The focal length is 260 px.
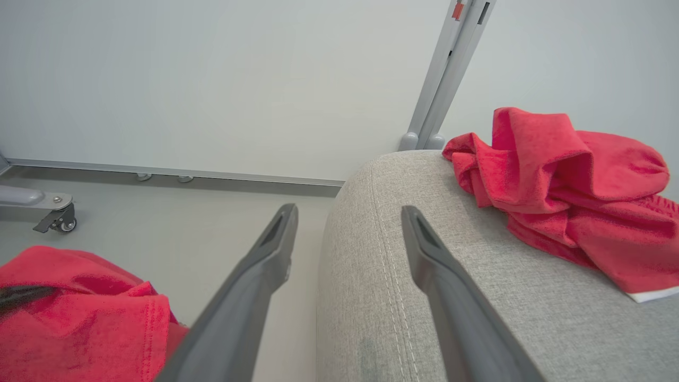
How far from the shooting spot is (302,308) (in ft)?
1.630

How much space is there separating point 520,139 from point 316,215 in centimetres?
53.7

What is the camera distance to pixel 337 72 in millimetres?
508

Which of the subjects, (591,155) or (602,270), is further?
(602,270)

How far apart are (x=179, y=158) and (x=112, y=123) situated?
146 mm

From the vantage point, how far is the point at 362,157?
644 mm

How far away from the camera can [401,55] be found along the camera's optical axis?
0.495 metres

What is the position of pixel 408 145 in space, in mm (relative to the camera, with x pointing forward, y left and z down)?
(611, -163, -105)

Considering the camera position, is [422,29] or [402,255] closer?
[402,255]

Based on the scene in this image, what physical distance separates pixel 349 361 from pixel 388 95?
0.491m

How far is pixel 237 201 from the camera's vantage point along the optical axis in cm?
68.4

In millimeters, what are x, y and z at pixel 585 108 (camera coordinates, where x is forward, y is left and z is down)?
(586, -580, -192)

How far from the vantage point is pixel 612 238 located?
0.164 metres

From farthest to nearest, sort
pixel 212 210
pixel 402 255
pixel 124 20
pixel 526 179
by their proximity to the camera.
pixel 212 210 → pixel 124 20 → pixel 402 255 → pixel 526 179

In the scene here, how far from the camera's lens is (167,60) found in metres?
0.470

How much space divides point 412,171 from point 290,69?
0.343 metres

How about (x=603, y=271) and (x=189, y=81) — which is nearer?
(x=603, y=271)

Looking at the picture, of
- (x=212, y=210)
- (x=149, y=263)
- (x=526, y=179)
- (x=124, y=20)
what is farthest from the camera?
(x=212, y=210)

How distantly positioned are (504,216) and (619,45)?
59.5 cm

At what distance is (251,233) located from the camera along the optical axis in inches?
24.13

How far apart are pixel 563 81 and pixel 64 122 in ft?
3.533

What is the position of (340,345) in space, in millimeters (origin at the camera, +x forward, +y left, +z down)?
(213, -1, 128)

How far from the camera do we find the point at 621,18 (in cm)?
46.1
